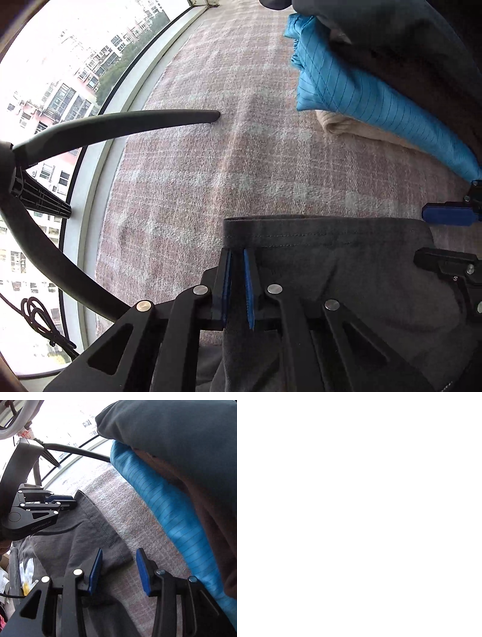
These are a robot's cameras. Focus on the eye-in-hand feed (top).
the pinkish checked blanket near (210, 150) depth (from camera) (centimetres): 20.0
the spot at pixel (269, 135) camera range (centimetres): 19.0
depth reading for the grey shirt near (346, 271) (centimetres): 12.0
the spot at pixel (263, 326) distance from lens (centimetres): 6.2
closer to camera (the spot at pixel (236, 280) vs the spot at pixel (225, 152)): spot at pixel (236, 280)
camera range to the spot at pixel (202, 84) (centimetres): 23.0
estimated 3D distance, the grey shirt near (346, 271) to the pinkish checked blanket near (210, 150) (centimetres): 17.9
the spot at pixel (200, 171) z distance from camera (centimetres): 19.8
